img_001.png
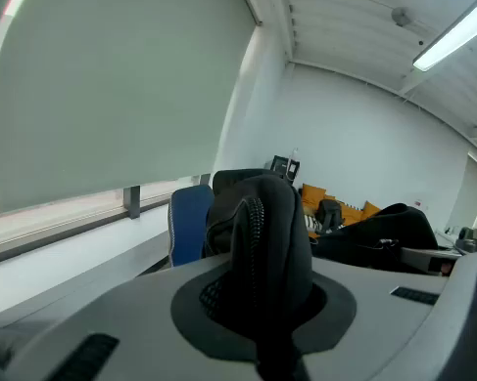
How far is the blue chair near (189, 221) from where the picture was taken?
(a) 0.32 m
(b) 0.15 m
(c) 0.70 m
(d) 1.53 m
c
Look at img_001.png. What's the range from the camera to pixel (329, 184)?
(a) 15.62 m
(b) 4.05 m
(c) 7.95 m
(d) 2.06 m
d
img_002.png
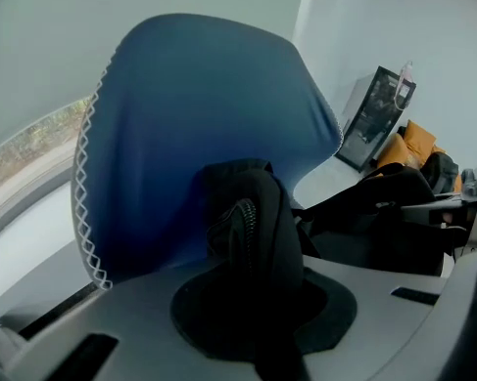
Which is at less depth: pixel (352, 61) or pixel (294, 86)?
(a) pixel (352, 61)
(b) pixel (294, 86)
b
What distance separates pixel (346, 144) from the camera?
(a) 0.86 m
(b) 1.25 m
b
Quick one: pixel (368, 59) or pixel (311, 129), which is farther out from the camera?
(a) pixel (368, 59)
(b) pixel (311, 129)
a
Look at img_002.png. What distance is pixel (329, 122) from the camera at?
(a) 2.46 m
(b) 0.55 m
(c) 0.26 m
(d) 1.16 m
c
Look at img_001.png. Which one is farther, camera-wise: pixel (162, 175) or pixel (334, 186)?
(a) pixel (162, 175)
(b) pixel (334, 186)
b
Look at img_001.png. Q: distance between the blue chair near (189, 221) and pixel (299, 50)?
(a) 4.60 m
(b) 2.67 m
b
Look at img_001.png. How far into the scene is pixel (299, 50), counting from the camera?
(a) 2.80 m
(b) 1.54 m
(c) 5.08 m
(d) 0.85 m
b
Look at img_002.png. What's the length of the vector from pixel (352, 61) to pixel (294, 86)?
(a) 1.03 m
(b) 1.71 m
b
